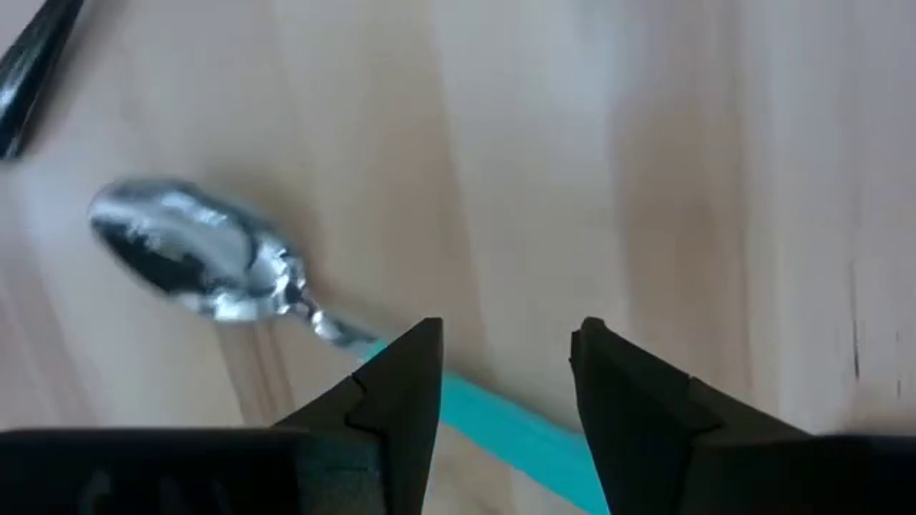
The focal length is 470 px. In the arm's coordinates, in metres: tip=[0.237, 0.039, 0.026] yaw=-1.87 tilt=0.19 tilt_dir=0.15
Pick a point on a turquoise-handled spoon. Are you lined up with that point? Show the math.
Turquoise-handled spoon: pixel (213, 272)
Spot straight below the gripper: (503, 301)
Offset right in the image: about -0.083 m
Offset up in the image: about 0.010 m
Image right, in the arm's axes = (cos(yaw), sin(yaw)) = (cos(-1.87), sin(-1.87)) = (-0.295, -0.956)
Image up, in the arm's axes = (-sin(yaw), cos(yaw)) = (0.956, -0.295)
Move = offset right * image right + offset up * image up = -0.083 * (-0.295, -0.956) + 0.010 * (0.956, -0.295) = (0.034, 0.076) m
Target = tip + move = (0.237, 0.039) + (0.034, 0.076) = (0.271, 0.115) m
Length of the move = sqrt(0.034^2 + 0.076^2) = 0.083 m
Lined up (within 0.02 m)? 0.083 >= 0.02, so no
